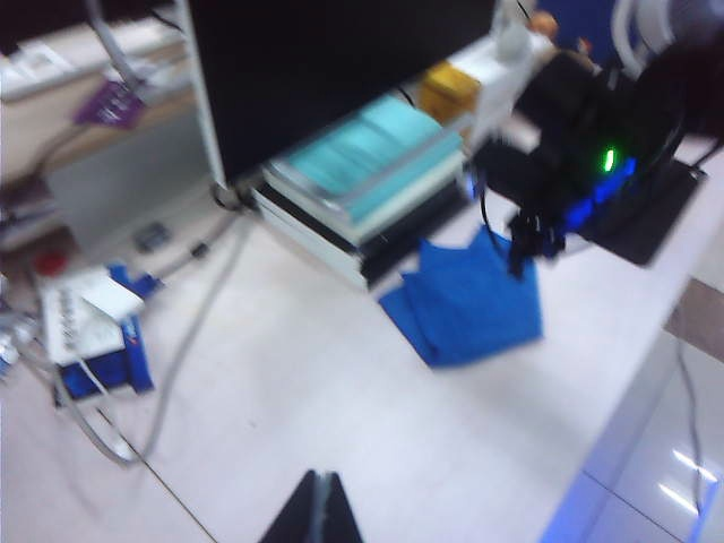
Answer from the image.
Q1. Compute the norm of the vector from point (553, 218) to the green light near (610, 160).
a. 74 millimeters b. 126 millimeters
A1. a. 74 millimeters

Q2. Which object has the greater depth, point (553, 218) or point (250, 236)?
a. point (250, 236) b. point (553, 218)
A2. a. point (250, 236)

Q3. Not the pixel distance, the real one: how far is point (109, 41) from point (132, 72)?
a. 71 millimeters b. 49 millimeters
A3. b. 49 millimeters

